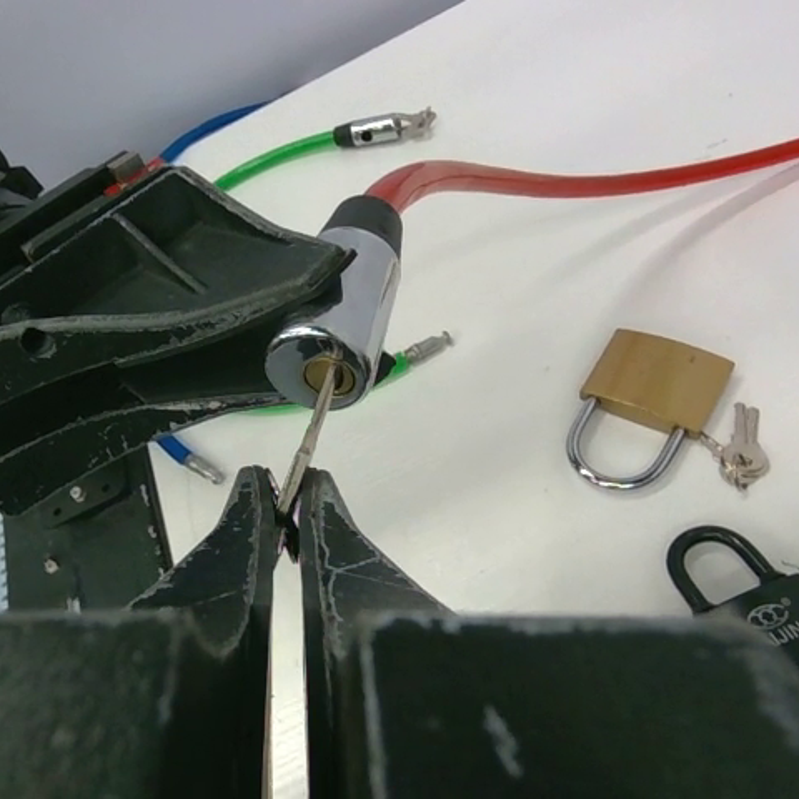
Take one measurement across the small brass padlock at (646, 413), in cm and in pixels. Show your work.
Physical size ≈ 6.1 cm
Edge pixels: (586, 379), (686, 436)
Size in the image = √((686 − 586)² + (436 − 379)²) = 115 px
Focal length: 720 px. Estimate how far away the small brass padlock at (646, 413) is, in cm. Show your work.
Distance from the camera = focal length × physical size ÷ size in the image = 720 × 6.1 ÷ 115 = 38.2 cm
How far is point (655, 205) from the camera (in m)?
0.49
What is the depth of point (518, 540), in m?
0.40
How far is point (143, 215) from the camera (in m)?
0.20
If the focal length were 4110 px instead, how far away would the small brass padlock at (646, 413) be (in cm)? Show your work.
Distance from the camera = focal length × physical size ÷ size in the image = 4110 × 6.1 ÷ 115 = 218.0 cm
